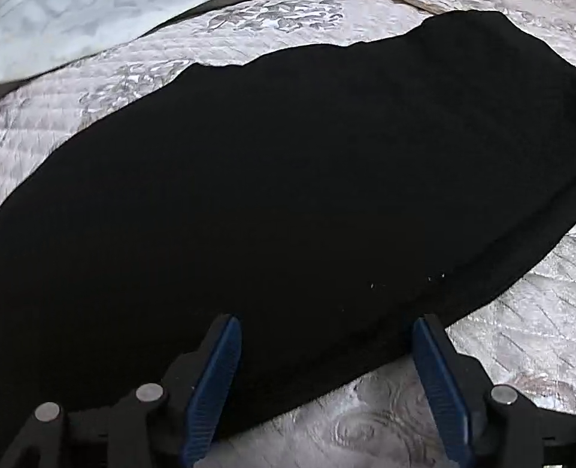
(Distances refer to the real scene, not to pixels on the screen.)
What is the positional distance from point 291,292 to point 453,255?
63 millimetres

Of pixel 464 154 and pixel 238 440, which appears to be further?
pixel 464 154

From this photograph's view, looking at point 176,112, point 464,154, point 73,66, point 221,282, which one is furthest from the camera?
point 73,66

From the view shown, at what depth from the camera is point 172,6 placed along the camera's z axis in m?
0.37

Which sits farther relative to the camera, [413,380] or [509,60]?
[509,60]

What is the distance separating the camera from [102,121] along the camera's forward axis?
21.8 centimetres

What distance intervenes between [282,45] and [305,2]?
14.0cm

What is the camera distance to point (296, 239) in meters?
0.14

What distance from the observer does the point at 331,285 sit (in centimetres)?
12.9

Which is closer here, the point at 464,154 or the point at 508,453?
the point at 508,453

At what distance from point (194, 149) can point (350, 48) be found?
0.473ft

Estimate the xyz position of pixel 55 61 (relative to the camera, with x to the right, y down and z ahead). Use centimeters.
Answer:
(-29.1, -20.5, 34.9)

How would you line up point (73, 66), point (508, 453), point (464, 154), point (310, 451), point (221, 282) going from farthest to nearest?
point (73, 66), point (464, 154), point (221, 282), point (310, 451), point (508, 453)

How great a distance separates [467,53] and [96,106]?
11.74 inches

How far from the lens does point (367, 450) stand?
103 millimetres

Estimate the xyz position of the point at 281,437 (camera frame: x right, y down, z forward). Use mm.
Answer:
(-3, 67, 109)

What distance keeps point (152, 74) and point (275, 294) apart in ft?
0.84

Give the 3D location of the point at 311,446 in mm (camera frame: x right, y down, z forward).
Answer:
(6, 70, 106)

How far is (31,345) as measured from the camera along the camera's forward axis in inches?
4.92

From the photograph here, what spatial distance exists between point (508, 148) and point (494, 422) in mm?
146

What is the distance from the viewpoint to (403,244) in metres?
0.14

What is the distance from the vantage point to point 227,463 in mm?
105

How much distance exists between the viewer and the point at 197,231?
14.8cm
